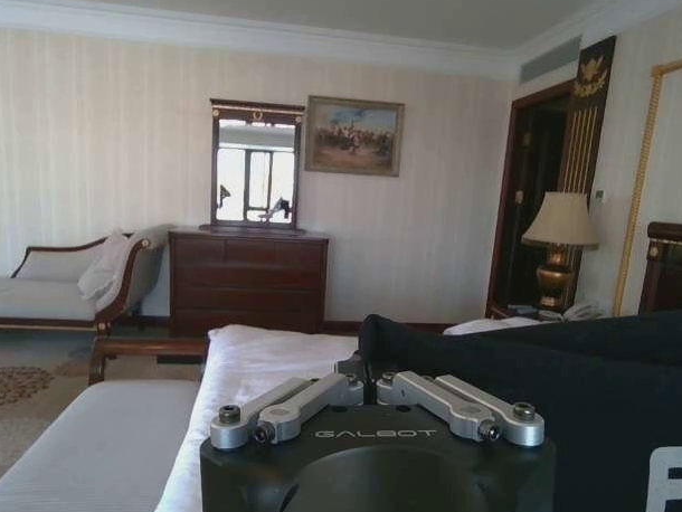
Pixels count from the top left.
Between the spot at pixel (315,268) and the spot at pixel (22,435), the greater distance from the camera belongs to the spot at pixel (315,268).
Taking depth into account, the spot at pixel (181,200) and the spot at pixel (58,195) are 0.9 m apart.
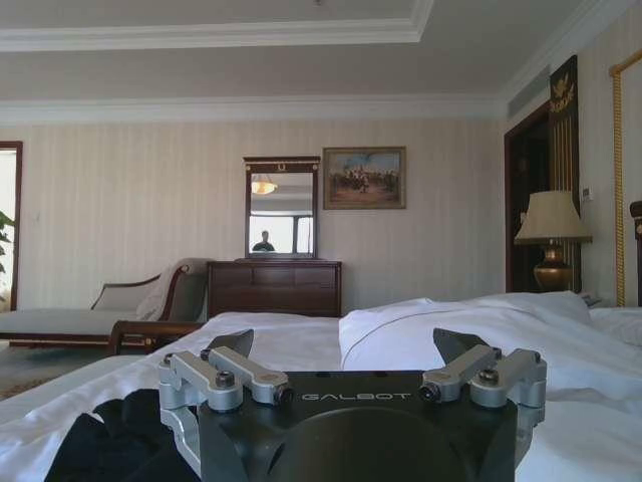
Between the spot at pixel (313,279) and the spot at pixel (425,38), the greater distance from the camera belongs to the spot at pixel (313,279).
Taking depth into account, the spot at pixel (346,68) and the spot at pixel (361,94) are 0.5 m apart.
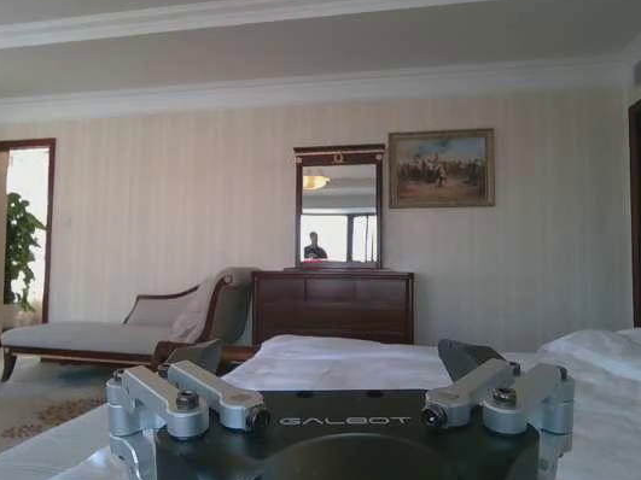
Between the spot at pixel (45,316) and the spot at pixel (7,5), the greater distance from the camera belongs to the spot at pixel (45,316).
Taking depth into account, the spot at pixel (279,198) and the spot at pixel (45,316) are 2.4 m apart.
